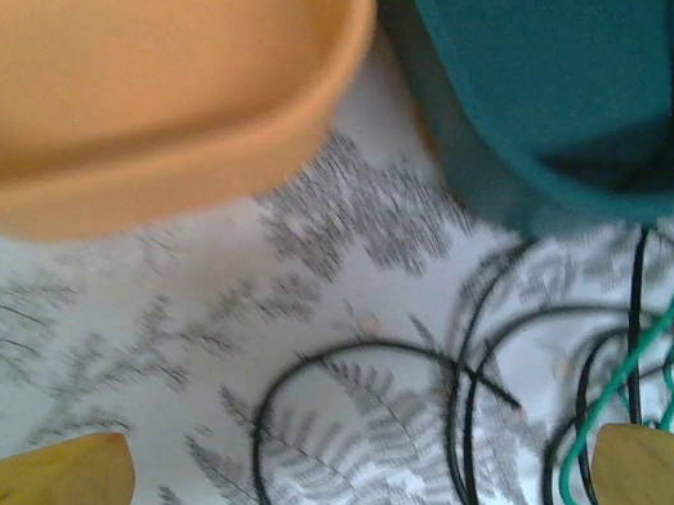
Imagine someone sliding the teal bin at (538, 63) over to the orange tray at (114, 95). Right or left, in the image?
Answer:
Left
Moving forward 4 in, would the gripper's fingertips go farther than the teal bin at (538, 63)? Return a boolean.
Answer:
False
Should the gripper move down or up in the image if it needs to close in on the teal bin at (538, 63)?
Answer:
Up
